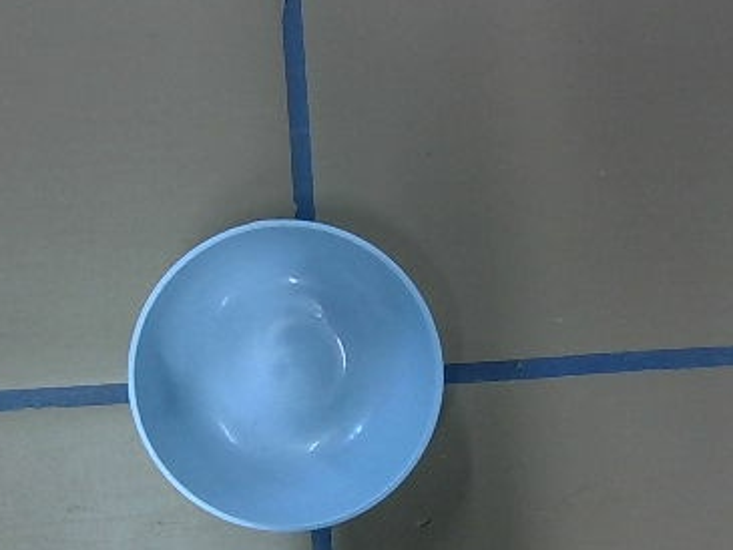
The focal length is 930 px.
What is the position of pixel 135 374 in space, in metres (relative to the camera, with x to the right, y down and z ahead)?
(-0.102, 0.044, 0.404)

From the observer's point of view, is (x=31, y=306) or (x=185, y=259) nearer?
(x=185, y=259)

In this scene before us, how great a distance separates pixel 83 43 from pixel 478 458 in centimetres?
28.0

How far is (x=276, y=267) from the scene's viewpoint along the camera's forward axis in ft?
1.44

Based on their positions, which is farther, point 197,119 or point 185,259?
point 197,119

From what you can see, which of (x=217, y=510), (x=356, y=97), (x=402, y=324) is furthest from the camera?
(x=356, y=97)

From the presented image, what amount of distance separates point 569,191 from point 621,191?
2.5cm

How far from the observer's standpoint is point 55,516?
45.0 cm

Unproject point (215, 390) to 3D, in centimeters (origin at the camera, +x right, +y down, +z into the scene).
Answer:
(-7.3, 5.6, 44.5)

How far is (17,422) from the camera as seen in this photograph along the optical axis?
0.45m

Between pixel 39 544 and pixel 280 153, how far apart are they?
22.8cm

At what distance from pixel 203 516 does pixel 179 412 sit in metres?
0.06

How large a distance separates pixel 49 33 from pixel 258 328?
0.17m

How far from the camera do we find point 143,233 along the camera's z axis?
0.45m

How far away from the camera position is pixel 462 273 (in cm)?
46.3

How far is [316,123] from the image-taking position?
457mm

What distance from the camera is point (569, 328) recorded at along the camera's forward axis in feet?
1.52

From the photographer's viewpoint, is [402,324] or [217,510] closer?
[217,510]

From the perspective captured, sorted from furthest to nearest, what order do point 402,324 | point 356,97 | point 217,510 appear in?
point 356,97 > point 402,324 > point 217,510

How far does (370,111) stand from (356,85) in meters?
0.01

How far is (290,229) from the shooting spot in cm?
41.9

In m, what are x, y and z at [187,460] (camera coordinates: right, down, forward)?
(-0.081, 0.085, 0.417)

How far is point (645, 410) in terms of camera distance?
0.47 meters
